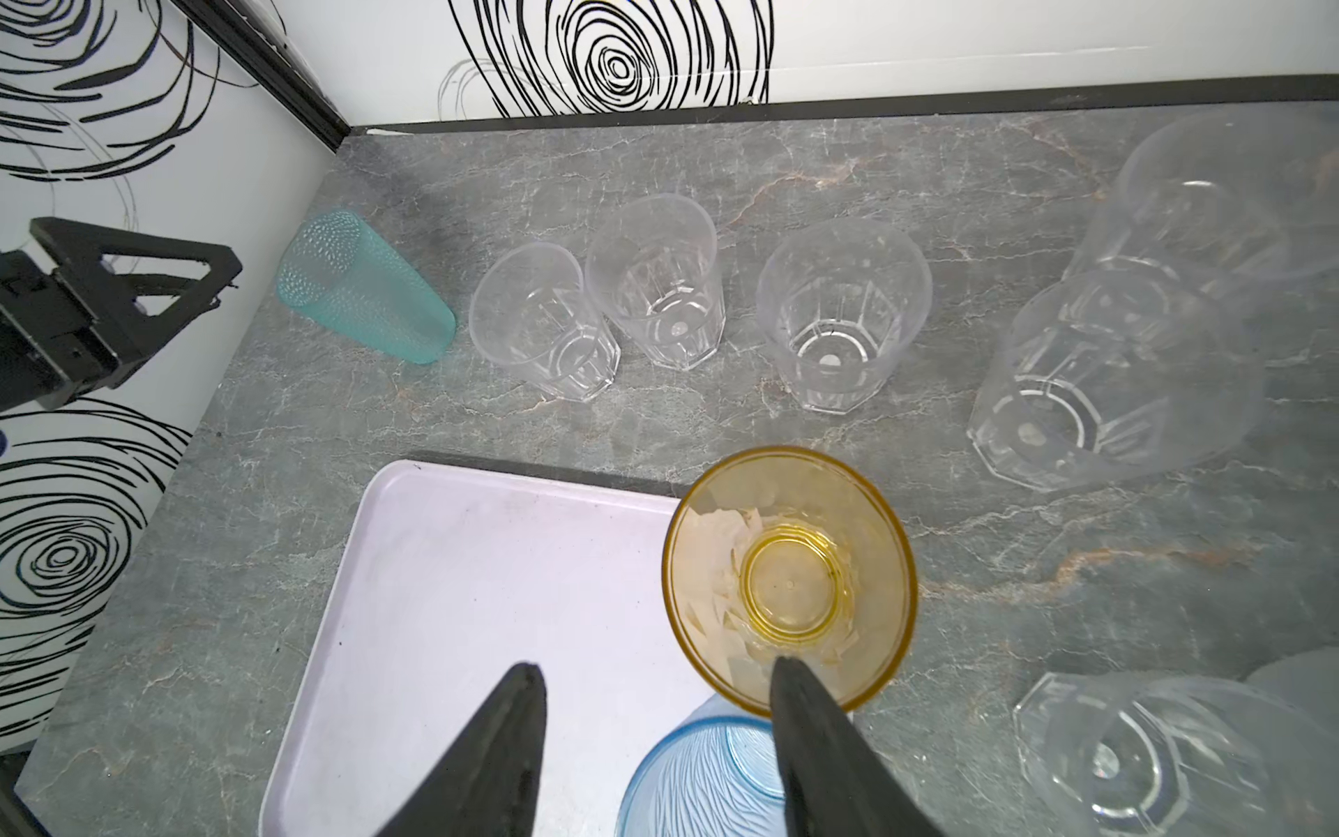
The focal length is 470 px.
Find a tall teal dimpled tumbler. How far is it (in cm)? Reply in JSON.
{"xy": [346, 280], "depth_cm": 33.3}
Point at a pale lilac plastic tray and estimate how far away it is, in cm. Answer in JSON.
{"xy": [495, 570], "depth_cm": 34.6}
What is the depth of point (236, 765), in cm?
36.3
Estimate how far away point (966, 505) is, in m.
0.271
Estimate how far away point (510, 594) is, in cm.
33.6
